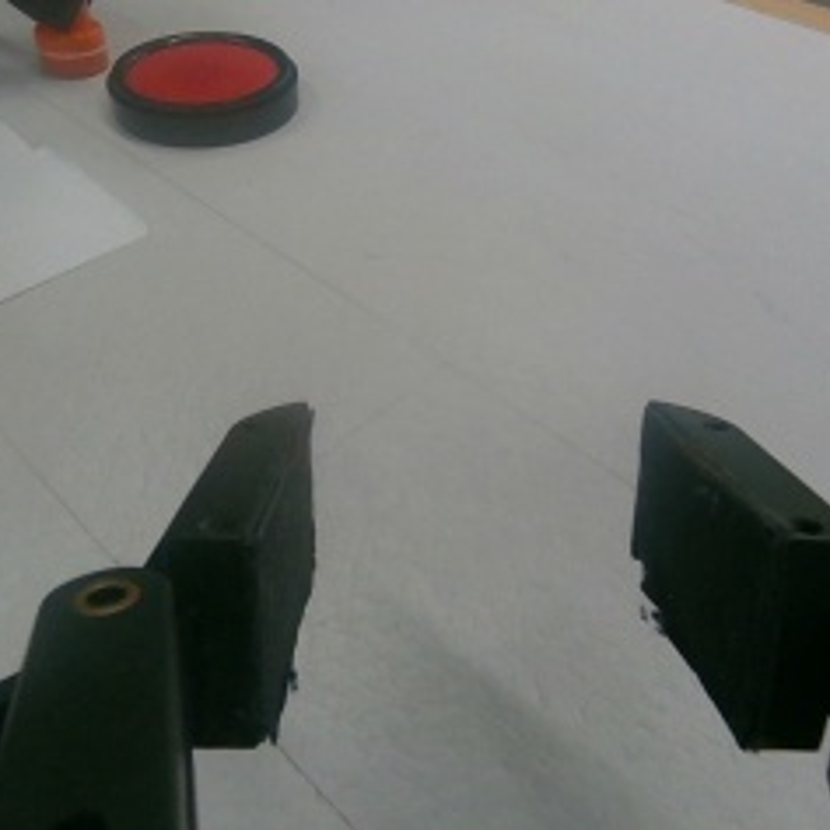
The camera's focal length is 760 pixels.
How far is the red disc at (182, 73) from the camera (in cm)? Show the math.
True size ≈ 5.5 cm
Opposite edges: (127, 73), (278, 73)
Size in the image = 278 − 127 = 151 px
Depth = focal length × true size / size in the image = 760 × 5.5 / 151 = 27.7 cm
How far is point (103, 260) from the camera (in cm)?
22.0
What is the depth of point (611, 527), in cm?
16.4
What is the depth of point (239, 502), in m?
0.08
